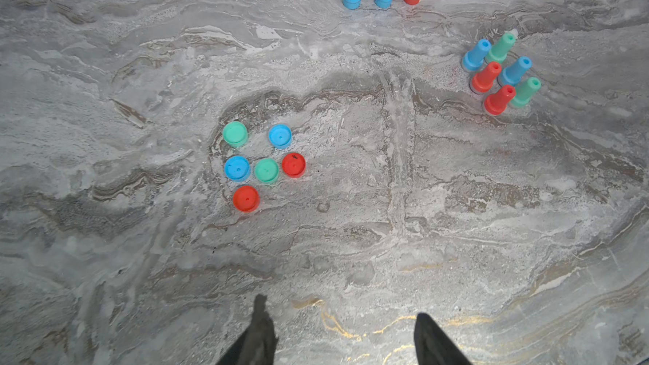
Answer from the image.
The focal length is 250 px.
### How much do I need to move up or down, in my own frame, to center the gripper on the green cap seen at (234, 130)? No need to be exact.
2 cm up

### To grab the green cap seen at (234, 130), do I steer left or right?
Left

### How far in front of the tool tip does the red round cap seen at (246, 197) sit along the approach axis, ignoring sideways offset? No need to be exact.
16 cm

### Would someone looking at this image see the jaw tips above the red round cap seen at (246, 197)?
No

